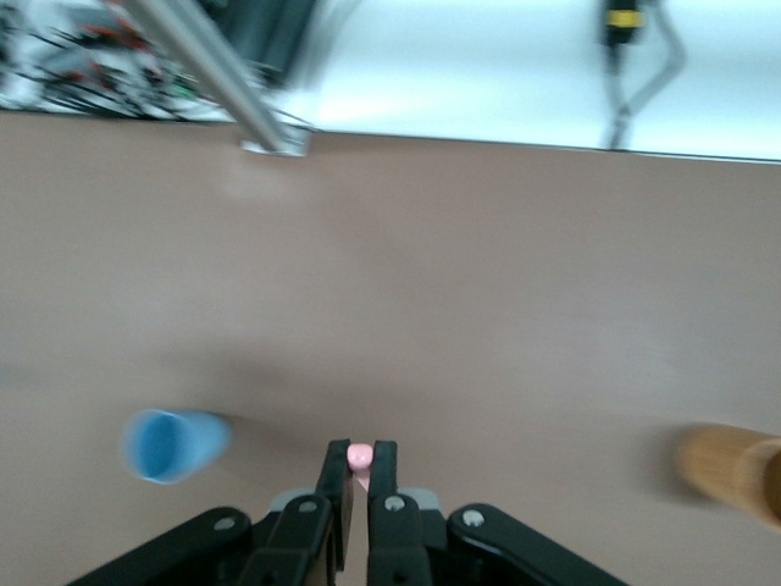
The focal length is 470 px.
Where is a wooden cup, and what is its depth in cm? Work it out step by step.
Location: (734, 470)
Edge pixels: (725, 503), (741, 429)
Apparent size = √((741 - 725)² + (503 - 429)²) = 76 px
Real size ≈ 7.6 cm
Depth = focal length × real size / apparent size = 470 × 7.6 / 76 = 47.0 cm
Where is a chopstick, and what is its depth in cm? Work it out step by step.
Location: (360, 457)
Edge pixels: (359, 443), (359, 482)
Apparent size = 482 - 443 = 39 px
Real size ≈ 1.2 cm
Depth = focal length × real size / apparent size = 470 × 1.2 / 39 = 14.5 cm
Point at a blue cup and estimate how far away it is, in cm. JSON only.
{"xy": [171, 443], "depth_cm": 57.3}
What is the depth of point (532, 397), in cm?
57.0
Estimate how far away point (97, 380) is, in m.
0.666
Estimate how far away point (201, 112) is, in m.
0.713
